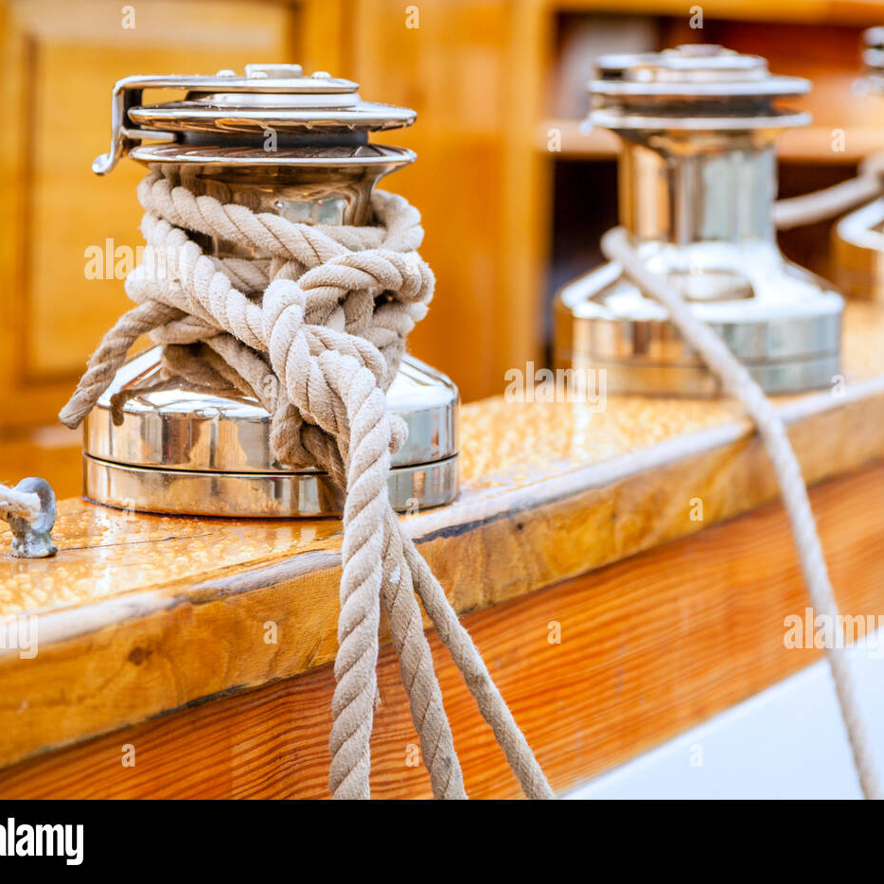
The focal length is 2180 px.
| depth reading for the chrome winch located at (205, 412) | 0.836m |
| the surface at (289, 233) camera range | 0.826m |
| front-most of the surface at (200, 129), the surface at (636, 354) | the surface at (200, 129) |
| the surface at (199, 291) depth estimate | 0.822m |
